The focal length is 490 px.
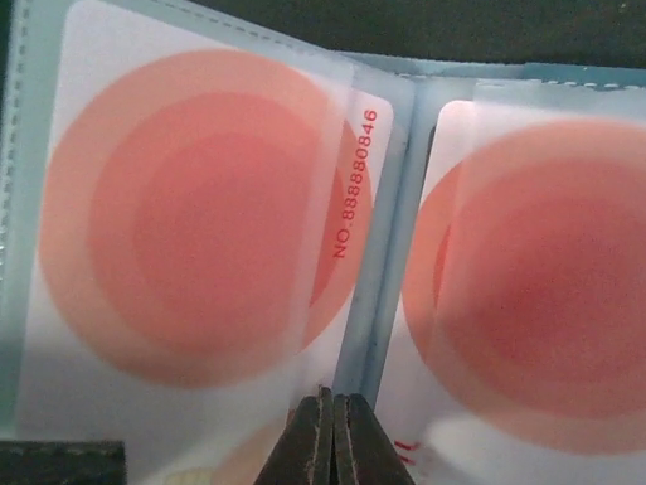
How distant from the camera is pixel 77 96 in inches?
2.38

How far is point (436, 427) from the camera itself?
86mm

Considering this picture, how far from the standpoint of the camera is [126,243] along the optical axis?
0.07 meters

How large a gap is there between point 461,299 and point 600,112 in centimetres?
3.6

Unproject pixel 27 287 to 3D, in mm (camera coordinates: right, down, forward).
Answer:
(-38, 6, 63)

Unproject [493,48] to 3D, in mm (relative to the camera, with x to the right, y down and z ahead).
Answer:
(32, -36, 92)

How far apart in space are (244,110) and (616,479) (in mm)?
80

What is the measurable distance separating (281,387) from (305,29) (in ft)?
0.24

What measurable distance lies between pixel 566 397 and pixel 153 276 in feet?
0.22

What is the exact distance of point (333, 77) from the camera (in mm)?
78

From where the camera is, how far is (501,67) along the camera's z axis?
0.300ft

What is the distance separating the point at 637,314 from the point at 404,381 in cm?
3.9

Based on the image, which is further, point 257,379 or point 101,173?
point 257,379

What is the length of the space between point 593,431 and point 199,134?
2.95 inches

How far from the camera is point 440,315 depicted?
8.5 cm

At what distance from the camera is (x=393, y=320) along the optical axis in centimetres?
9.1

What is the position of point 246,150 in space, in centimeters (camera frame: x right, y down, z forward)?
(-1.1, -1.4, 7.4)

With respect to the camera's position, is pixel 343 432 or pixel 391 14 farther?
pixel 391 14

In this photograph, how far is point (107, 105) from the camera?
6.2 centimetres

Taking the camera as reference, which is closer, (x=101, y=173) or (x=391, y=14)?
(x=101, y=173)

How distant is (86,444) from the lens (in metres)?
0.07
